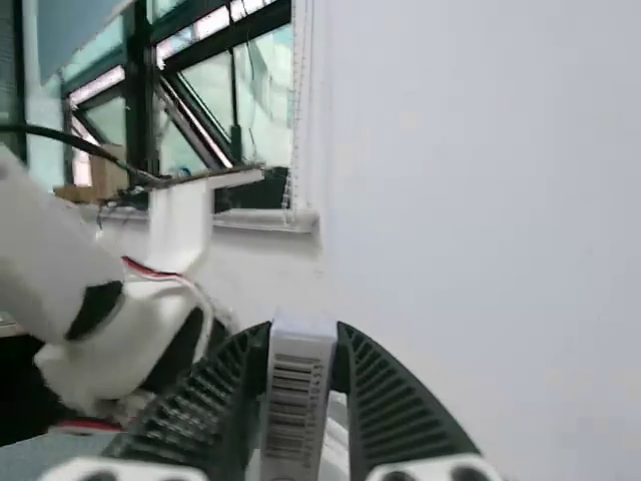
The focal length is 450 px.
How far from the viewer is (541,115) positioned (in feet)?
1.39

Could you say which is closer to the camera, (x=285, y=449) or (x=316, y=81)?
(x=285, y=449)

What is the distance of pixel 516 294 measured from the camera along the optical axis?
45.0 centimetres

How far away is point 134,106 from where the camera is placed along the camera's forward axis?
4.701ft

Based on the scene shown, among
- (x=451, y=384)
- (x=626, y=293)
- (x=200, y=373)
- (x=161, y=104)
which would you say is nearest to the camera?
(x=200, y=373)

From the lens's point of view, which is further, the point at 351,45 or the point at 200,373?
the point at 351,45

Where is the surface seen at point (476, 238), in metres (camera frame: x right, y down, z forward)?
(0.153, -0.002, 0.474)

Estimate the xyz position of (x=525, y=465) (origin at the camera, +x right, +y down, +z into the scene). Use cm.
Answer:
(19.6, 22.6, 45.6)

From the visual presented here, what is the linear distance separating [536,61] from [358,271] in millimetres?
310

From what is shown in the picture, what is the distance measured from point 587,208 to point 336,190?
12.15 inches

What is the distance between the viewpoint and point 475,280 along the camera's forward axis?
47.9 centimetres

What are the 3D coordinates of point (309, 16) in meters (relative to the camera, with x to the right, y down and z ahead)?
(-0.028, -0.315, 0.636)

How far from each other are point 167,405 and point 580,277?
1.353ft

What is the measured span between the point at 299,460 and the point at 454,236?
15.73 inches

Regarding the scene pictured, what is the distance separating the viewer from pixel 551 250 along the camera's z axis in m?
0.42

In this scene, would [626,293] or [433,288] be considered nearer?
[626,293]

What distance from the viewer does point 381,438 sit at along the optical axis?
0.08 m

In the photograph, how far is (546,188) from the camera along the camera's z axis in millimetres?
425

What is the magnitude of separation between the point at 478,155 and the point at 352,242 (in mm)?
201

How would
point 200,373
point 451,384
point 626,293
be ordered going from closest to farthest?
point 200,373 < point 626,293 < point 451,384

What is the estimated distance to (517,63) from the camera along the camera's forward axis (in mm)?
440

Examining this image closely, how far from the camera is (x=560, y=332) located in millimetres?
427

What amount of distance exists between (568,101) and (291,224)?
0.38m
